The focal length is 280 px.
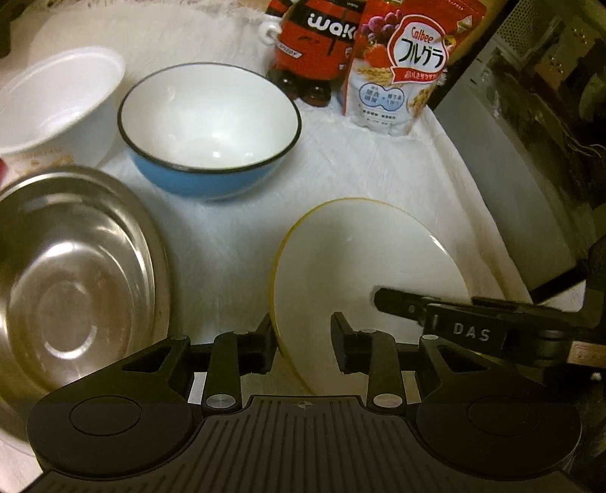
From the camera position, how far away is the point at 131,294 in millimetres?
156

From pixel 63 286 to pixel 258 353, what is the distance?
0.161m

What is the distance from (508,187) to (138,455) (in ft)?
1.346

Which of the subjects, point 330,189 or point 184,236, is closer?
point 184,236

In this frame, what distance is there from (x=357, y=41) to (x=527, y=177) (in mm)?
263

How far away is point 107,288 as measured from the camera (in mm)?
156

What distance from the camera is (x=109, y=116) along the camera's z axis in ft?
0.564

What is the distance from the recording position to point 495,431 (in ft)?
0.135

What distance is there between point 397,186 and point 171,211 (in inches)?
9.82

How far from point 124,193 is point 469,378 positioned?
0.604 feet

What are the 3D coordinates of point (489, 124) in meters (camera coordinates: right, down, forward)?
(0.266, -0.178, 0.313)

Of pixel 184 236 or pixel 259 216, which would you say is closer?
pixel 184 236

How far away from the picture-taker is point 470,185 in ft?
1.087

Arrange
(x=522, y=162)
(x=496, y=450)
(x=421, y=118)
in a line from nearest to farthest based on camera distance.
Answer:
(x=496, y=450), (x=522, y=162), (x=421, y=118)

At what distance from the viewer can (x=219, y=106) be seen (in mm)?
228

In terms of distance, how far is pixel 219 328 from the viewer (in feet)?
0.616

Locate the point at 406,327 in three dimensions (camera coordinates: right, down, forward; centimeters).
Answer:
(7.7, 5.9, 19.6)

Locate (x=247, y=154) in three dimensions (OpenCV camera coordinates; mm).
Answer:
(-54, -91, 257)

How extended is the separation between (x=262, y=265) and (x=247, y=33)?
328 millimetres

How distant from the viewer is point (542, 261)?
244mm

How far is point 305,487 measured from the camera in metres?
0.036

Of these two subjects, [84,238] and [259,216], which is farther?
[259,216]

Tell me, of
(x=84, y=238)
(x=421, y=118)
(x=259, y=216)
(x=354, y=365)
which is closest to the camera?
(x=354, y=365)
